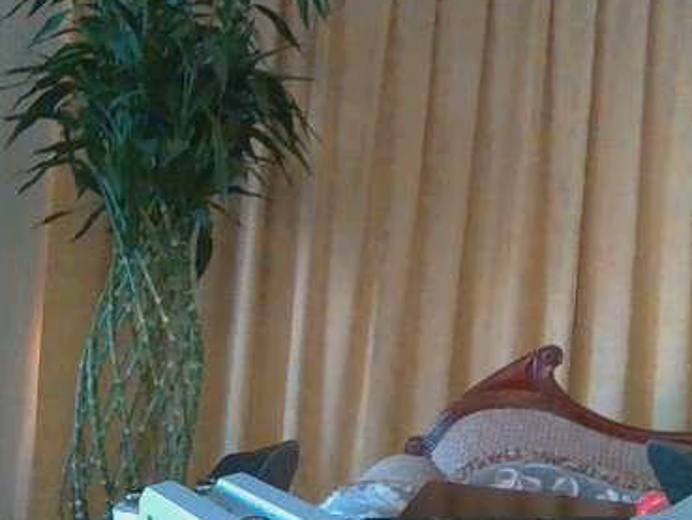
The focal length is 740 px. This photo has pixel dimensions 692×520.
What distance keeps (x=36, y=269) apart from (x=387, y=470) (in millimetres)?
1623

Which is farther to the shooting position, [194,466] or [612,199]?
[194,466]

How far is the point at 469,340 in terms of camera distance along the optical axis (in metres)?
2.38

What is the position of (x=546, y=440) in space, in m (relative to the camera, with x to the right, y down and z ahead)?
(0.477, 0.428, 1.699)

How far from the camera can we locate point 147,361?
76.15 inches

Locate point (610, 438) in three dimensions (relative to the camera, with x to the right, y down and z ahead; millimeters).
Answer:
(635, 429, 1700)

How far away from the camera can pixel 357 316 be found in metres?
2.48

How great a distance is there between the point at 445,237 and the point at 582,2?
2.901 ft

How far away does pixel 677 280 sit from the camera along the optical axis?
2.20 metres

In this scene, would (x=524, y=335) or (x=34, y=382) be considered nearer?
(x=524, y=335)

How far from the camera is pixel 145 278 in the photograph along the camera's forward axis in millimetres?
1916

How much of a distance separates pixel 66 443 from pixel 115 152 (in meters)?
1.25

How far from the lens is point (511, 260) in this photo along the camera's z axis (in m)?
2.33

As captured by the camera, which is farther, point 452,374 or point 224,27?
point 452,374

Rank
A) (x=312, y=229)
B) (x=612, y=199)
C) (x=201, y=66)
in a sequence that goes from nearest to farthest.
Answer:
(x=201, y=66)
(x=612, y=199)
(x=312, y=229)

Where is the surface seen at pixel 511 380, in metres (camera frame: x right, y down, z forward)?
(0.411, 0.299, 1.795)

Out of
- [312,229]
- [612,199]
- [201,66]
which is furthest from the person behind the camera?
[312,229]

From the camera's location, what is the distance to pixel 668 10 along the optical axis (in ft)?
7.46

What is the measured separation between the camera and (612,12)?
91.43 inches

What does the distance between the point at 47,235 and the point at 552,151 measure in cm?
175.8

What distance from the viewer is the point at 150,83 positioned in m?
1.84

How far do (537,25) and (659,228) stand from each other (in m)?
0.77

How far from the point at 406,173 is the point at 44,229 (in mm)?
1253
